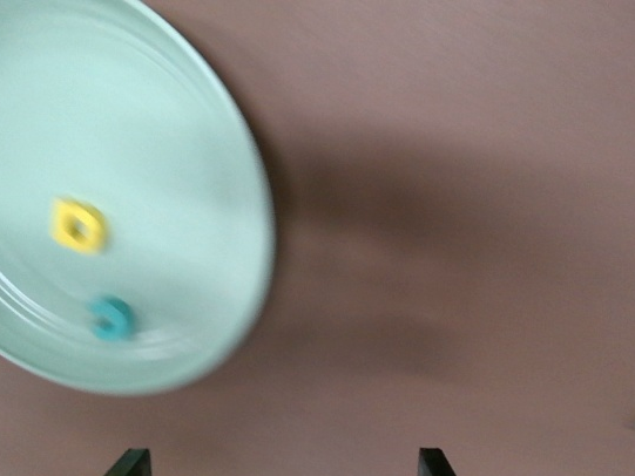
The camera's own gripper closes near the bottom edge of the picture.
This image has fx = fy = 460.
Shift needed to aim at the green plate at (72,100), excluding any forward motion? Give it in centimeters. left by 10.1 cm, then up by 14.4 cm
